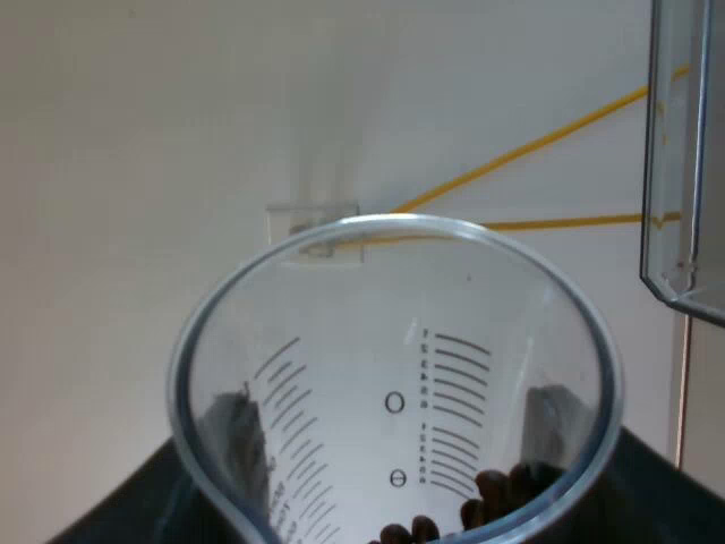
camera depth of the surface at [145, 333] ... 0.861m
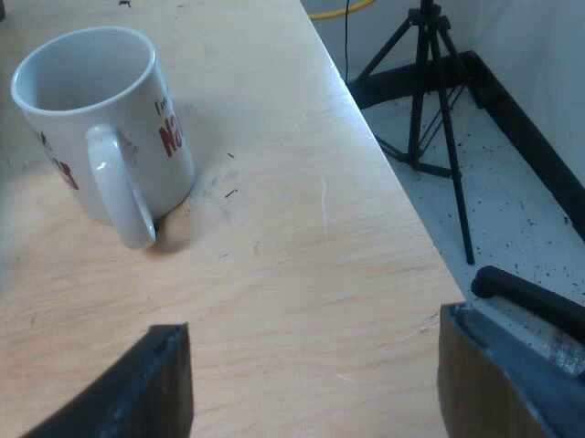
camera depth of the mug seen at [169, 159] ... 0.344m
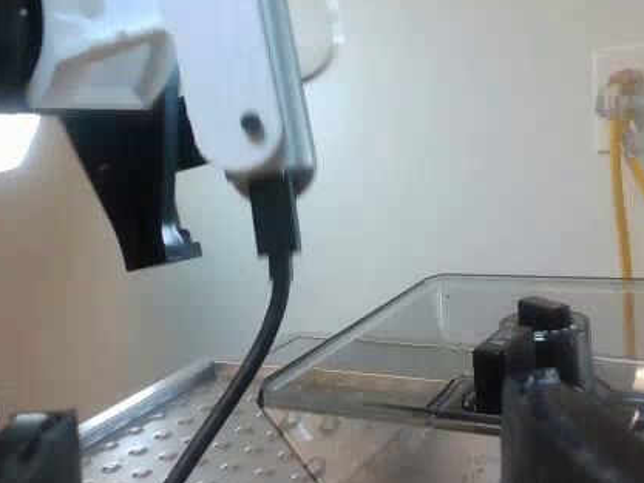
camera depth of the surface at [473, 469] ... 0.295m
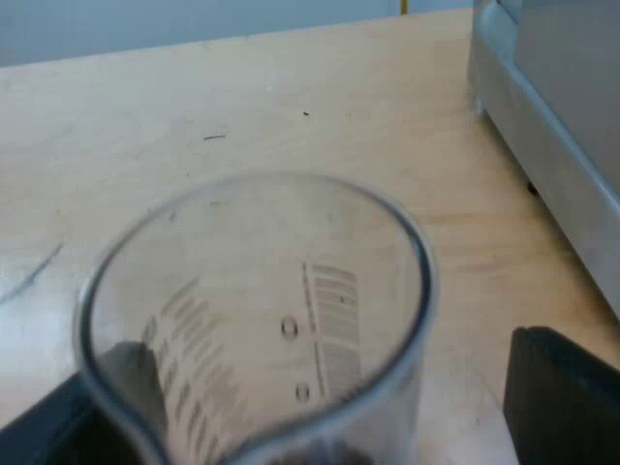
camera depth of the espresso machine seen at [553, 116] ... 0.227m
